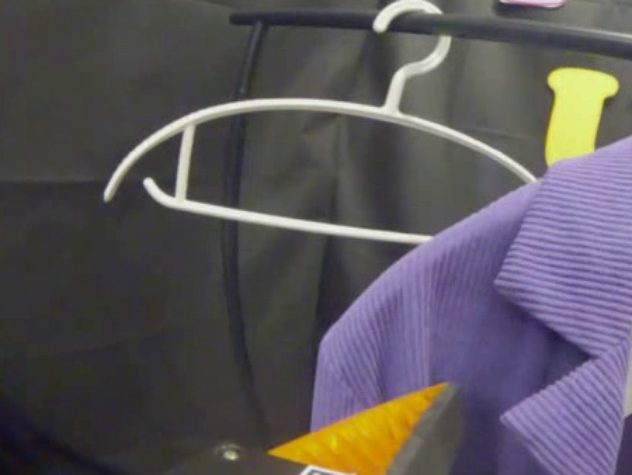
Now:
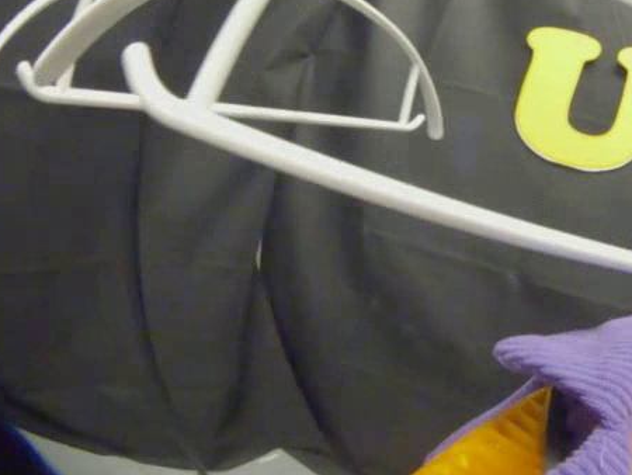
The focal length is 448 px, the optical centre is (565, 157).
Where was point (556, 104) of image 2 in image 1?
[582, 142]
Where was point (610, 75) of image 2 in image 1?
[629, 109]
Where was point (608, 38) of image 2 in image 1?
[624, 73]
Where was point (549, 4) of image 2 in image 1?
[567, 45]
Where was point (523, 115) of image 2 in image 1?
[552, 156]
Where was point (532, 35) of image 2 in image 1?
[553, 77]
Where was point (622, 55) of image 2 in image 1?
out of view
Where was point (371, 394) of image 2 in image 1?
hidden
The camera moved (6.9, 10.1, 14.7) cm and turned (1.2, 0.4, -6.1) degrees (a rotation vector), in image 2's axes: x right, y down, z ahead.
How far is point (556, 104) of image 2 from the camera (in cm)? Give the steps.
Match in image 1: (582, 142)
Lens distortion: too large to triangulate
Depth ≈ 95.2 cm
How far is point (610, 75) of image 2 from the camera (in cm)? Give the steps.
Match in image 1: (629, 109)
Lens distortion: too large to triangulate
Depth ≈ 95.9 cm
